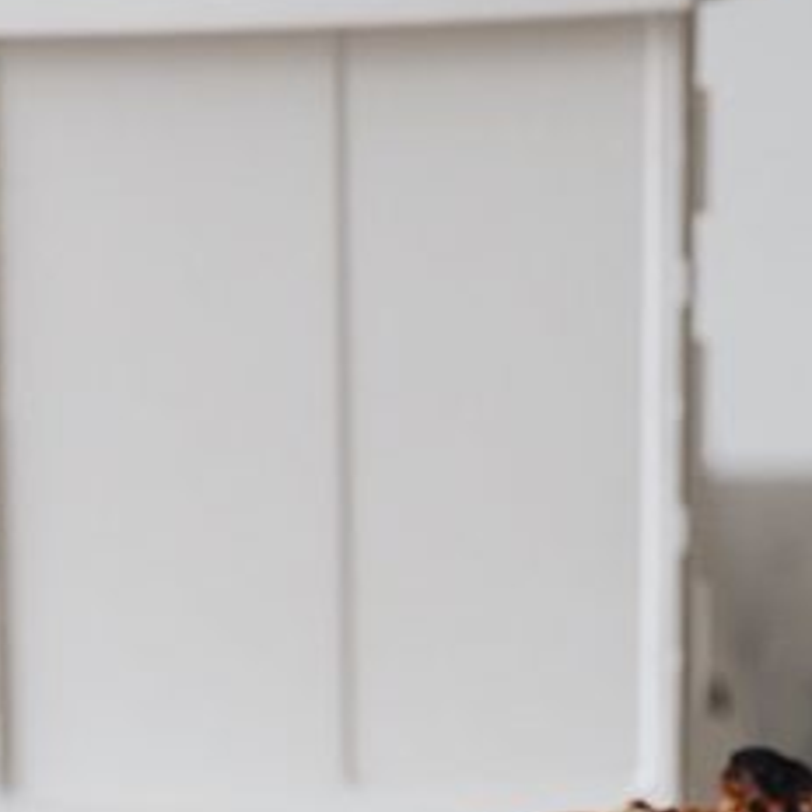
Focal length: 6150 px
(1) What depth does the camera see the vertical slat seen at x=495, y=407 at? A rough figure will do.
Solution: Roughly 1.5 metres from the viewpoint.
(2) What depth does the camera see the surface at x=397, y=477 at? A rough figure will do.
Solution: Roughly 1.5 metres from the viewpoint.
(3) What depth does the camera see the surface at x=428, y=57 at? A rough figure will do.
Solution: Roughly 1.5 metres from the viewpoint.
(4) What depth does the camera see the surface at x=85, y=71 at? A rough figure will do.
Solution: Roughly 1.5 metres from the viewpoint.
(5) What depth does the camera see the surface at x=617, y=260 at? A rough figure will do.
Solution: Roughly 1.5 metres from the viewpoint.
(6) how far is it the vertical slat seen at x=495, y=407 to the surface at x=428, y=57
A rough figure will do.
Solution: roughly 0.1 metres
